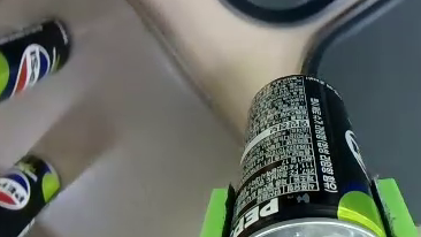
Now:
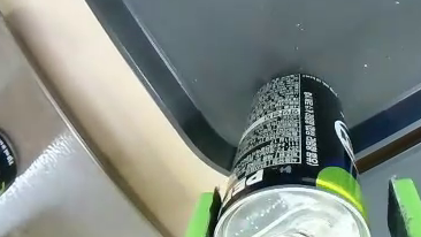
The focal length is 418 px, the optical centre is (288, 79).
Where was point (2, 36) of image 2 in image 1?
out of view
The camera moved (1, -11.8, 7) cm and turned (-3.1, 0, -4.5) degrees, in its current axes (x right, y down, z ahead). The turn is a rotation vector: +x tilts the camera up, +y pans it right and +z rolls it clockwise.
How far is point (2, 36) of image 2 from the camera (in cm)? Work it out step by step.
In image 1: out of view, so can't triangulate
Estimated depth ≈ 22.2 cm
